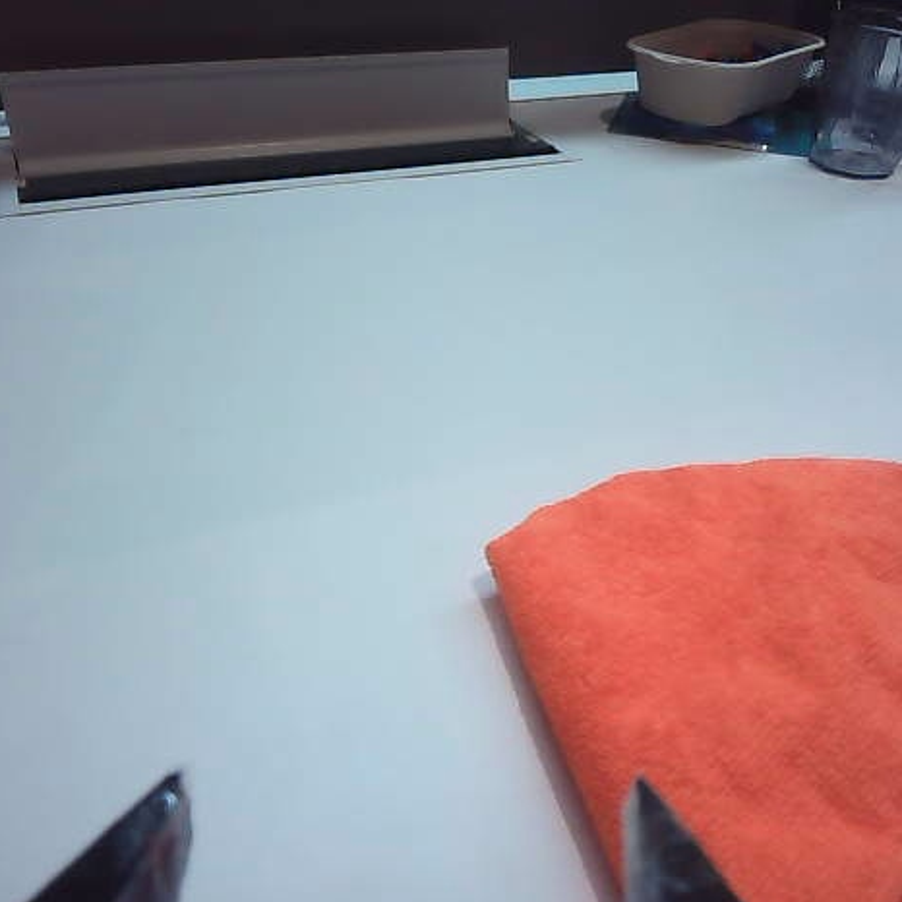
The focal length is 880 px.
**Question:** How far apart are the jaw tips and the orange cloth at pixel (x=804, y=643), in centimetres?
**Answer:** Looks like 18.4 centimeters.

